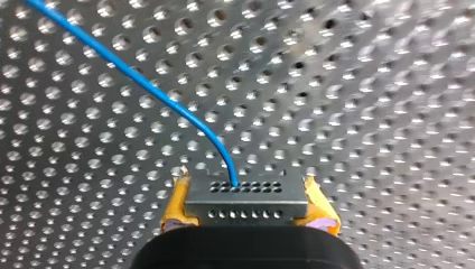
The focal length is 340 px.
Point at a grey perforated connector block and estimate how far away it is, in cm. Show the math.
Position in the image: (264, 203)
Opposite edges: (186, 200), (306, 198)
Apparent size = √((306 − 186)² + (200 − 198)²) = 120 px
True size ≈ 4.0 cm
Depth = focal length × true size / apparent size = 340 × 4.0 / 120 = 11.3 cm
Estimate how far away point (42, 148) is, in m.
0.254
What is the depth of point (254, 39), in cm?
19.7
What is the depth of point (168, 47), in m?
0.204
